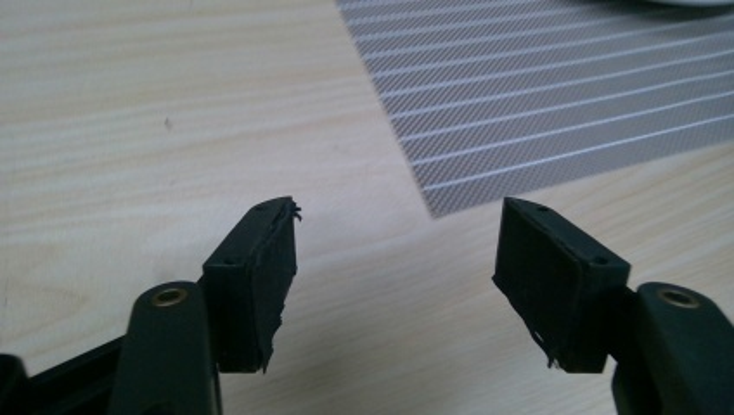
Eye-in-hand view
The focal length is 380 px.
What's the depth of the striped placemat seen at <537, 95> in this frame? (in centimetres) 18 cm
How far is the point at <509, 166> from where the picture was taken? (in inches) 6 in
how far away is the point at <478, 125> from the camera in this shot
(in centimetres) 17 cm
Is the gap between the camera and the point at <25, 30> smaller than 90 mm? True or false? False
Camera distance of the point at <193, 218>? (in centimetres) 14 cm
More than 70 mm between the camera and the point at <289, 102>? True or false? True
